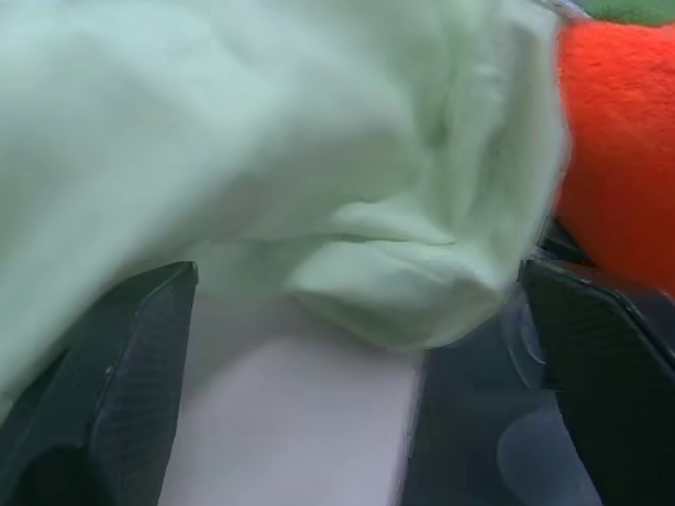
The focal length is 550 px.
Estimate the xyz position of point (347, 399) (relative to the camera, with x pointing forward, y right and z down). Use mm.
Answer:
(136, 2, 36)

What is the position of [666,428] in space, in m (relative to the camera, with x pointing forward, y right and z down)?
(0.066, 0.039, 0.021)

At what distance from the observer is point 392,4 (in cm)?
12.7

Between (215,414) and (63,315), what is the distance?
0.191 ft

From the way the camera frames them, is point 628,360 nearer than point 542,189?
Yes

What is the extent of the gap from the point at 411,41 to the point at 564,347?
0.260ft

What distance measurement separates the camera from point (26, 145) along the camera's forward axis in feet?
0.252

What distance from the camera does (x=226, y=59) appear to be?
100 millimetres

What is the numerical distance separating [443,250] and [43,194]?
8.4cm

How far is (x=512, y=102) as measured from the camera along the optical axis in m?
0.131

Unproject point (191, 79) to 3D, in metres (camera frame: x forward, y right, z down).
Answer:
(0.092, -0.025, -0.030)

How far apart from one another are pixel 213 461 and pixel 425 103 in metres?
0.097

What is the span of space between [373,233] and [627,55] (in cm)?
7.8

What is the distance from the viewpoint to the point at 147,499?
0.233ft

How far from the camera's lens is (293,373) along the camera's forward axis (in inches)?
5.24

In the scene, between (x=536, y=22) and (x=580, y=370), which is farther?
(x=536, y=22)

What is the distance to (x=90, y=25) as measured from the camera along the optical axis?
8.7 centimetres

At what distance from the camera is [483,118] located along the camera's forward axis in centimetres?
13.1

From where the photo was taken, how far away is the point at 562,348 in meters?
0.090

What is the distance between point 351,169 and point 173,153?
4.6 cm

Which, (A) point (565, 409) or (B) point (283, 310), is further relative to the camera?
(B) point (283, 310)
